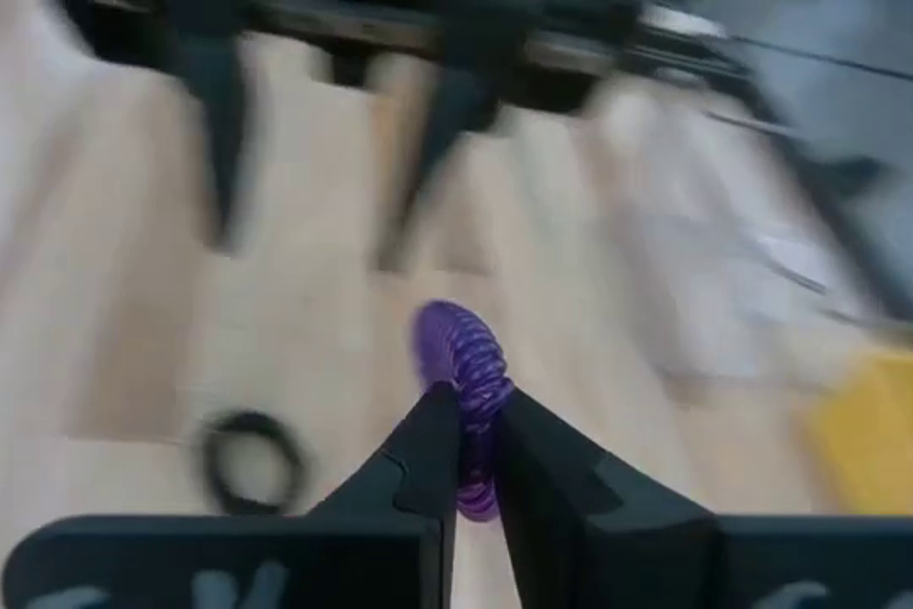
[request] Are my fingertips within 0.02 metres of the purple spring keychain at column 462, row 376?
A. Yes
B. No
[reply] A. Yes
